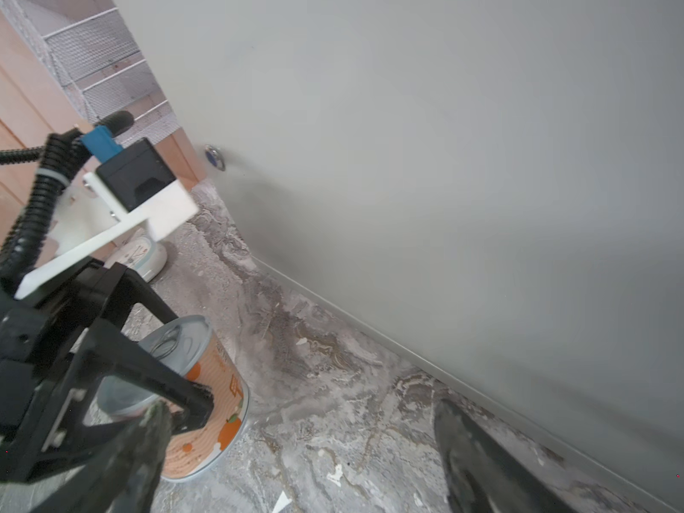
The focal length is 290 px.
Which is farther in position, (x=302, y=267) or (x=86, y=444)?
(x=302, y=267)

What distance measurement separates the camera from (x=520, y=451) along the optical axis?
230 mm

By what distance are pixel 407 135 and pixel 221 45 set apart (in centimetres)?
12.4

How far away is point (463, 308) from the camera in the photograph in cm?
18.3

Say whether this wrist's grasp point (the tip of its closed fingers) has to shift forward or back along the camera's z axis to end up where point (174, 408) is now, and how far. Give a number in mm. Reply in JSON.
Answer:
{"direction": "forward", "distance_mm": 54}

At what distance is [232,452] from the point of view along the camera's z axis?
0.25 meters

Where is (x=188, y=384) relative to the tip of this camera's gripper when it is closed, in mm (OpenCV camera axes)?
(-69, 17, 53)

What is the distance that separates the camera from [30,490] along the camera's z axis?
0.833 feet

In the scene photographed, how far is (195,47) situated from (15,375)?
195 millimetres

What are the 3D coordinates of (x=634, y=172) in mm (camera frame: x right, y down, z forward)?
(82, -23, 95)

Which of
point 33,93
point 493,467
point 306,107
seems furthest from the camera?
point 33,93

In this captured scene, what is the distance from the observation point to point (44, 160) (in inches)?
4.61

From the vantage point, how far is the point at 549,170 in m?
0.11

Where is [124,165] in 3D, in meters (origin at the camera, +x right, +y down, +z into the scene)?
(-0.111, -0.044, 0.131)

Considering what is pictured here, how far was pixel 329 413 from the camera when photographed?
10.35 inches

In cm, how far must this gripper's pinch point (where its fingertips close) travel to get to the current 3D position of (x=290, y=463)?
19.0

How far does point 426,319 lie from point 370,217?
0.09 metres

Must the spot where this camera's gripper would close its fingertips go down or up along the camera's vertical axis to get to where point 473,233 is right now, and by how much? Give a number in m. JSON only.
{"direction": "up", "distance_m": 0.059}

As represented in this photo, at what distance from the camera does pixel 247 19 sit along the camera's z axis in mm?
136

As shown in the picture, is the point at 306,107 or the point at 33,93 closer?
the point at 306,107

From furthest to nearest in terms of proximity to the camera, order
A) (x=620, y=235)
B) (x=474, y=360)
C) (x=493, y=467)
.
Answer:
(x=474, y=360) → (x=620, y=235) → (x=493, y=467)

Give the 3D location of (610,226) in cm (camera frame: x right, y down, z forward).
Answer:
(8.7, -0.9, 10.9)

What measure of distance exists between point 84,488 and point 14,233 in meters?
0.14

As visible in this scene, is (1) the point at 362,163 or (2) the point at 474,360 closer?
(1) the point at 362,163

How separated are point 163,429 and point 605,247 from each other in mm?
157

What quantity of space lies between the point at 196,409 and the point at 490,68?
0.628 ft

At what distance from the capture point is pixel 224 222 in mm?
501
